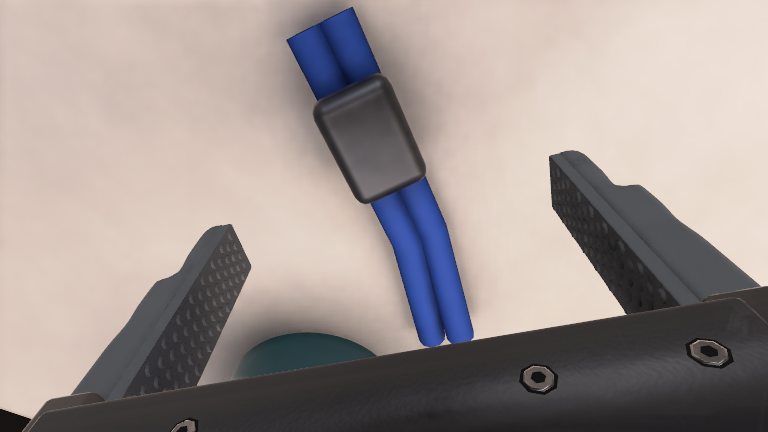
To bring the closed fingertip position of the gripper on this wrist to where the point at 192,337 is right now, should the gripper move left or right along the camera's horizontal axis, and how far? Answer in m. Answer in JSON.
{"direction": "left", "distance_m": 0.054}

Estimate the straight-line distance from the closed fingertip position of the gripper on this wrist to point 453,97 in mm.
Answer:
76

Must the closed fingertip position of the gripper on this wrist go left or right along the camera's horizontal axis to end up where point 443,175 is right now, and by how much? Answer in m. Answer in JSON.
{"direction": "right", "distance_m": 0.028}

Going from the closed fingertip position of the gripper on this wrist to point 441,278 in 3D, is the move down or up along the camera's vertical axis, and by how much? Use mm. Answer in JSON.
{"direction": "down", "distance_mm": 33}

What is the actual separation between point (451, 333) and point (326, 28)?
0.168m

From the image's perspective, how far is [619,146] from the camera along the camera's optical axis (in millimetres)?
208

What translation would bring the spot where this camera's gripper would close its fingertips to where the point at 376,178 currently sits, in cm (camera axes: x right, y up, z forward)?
(-0.5, 1.6, 3.3)

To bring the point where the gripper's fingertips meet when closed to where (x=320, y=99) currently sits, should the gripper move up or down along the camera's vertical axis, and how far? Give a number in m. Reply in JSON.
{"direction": "up", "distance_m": 0.047}

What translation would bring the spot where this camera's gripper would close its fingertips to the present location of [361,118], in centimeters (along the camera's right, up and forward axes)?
(-1.1, 3.9, 2.1)

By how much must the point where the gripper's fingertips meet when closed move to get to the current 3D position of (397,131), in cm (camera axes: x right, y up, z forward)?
(0.4, 3.4, 2.5)

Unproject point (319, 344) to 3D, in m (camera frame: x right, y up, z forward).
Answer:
(-0.039, -0.077, 0.261)

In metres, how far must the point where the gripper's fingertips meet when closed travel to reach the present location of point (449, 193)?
0.077

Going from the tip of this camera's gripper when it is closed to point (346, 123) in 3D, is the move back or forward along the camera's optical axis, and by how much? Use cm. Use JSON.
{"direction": "forward", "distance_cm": 2.1}

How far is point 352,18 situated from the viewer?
0.561 ft

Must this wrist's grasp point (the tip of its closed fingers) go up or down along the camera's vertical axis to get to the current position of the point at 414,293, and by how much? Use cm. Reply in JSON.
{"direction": "down", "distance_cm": 4.2}

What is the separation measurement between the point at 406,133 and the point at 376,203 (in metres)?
0.041

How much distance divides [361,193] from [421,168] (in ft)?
0.092

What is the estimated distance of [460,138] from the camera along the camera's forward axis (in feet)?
0.679

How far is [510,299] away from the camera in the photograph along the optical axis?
25.5 centimetres

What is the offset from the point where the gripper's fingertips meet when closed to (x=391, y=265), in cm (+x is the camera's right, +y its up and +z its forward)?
(0.2, -2.8, 9.2)
